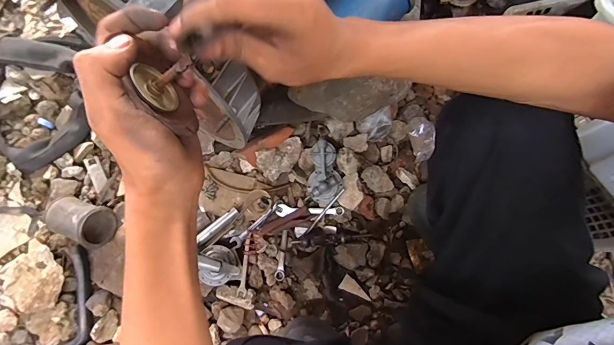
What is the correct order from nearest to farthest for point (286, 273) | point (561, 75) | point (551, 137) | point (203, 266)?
point (561, 75), point (551, 137), point (203, 266), point (286, 273)

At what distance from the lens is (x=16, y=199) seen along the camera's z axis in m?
0.729

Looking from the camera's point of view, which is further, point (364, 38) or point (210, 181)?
point (210, 181)

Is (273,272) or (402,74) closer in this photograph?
(402,74)

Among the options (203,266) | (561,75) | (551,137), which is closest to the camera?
(561,75)

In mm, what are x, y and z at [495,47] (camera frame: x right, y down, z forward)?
(150, -99, 267)

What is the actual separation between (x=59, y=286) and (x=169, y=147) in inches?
25.72

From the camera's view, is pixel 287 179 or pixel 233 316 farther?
pixel 287 179

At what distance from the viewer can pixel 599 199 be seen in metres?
0.512

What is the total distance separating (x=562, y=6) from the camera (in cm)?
56.6

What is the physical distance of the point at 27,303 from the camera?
0.641 metres

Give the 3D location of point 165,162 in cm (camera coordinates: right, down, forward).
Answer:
(-8.7, -0.6, 20.5)

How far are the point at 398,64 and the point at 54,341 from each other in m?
0.797

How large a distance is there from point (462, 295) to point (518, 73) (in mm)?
295

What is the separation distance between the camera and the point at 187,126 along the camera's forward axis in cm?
24.1

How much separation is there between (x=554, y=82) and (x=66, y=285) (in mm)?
855

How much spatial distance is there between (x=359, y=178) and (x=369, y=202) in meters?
0.054

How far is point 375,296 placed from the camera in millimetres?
652

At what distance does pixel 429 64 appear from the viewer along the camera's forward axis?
0.929 ft

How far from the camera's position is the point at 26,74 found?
756mm

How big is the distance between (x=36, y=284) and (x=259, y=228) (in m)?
0.438

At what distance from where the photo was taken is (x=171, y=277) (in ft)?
0.733

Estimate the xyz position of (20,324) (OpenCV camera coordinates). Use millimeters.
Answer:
(-567, 301, 662)
